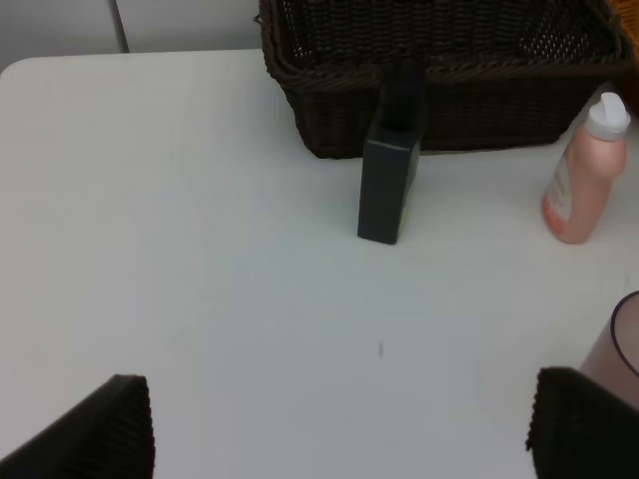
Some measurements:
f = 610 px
The width of the slim pink white-capped bottle is 0.042 m.
Comparing the dark basket seen at [515, 65] and the translucent mauve cup, the more distant object is the dark basket.
